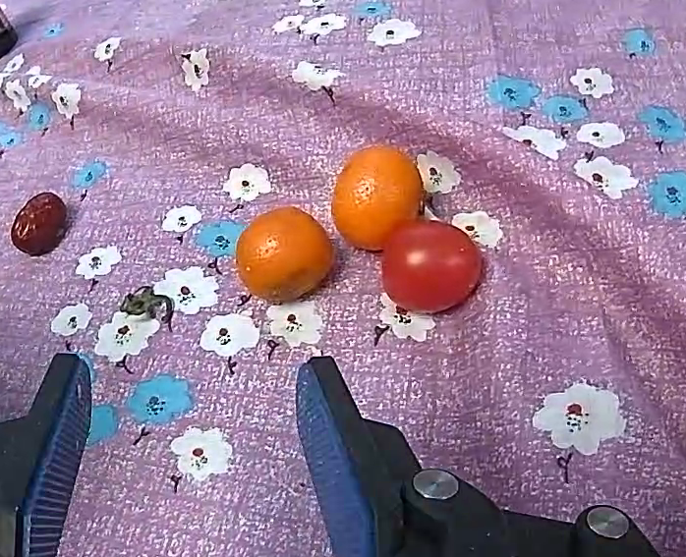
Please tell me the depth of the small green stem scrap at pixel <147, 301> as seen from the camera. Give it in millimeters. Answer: 226 mm
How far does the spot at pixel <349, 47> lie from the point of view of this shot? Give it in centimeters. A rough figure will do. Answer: 30 cm
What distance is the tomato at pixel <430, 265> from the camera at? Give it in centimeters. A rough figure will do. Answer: 19 cm
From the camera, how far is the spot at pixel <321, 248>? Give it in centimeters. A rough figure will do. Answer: 20 cm
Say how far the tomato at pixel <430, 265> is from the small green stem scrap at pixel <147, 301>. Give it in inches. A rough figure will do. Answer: 4 in
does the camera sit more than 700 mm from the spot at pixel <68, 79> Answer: no
